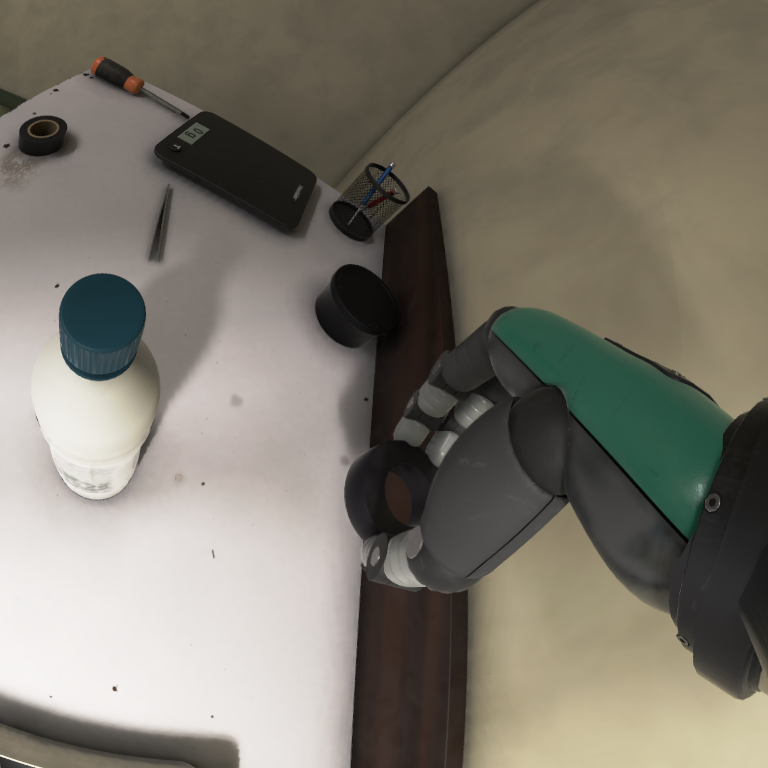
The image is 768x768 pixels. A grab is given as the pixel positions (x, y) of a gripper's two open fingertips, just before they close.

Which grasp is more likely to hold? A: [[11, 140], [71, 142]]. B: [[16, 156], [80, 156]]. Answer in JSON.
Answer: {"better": "A", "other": "slips"}

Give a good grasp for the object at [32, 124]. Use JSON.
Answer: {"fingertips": [[10, 141], [72, 138]]}

